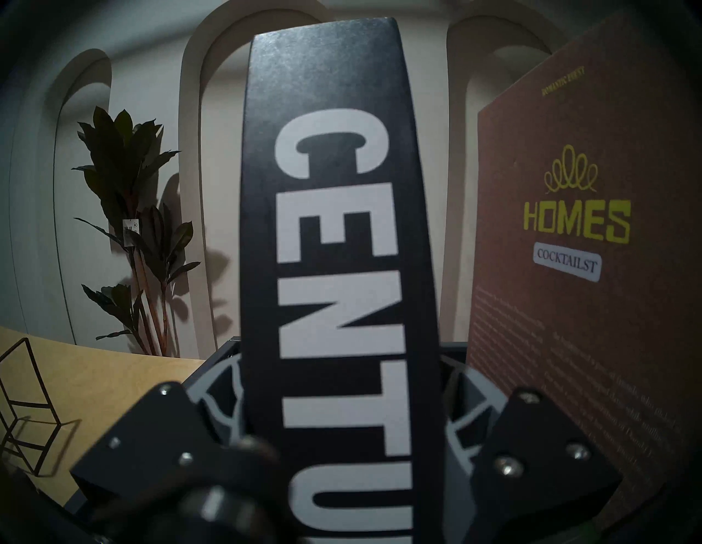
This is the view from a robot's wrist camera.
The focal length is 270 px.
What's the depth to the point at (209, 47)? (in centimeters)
124.5 cm

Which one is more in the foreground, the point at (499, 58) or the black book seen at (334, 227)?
the black book seen at (334, 227)

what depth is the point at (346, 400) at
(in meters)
0.062 m

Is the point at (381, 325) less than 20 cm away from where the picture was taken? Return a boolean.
true

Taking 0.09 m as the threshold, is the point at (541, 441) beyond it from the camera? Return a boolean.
false

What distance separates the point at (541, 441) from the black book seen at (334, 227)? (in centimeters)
7.3 cm

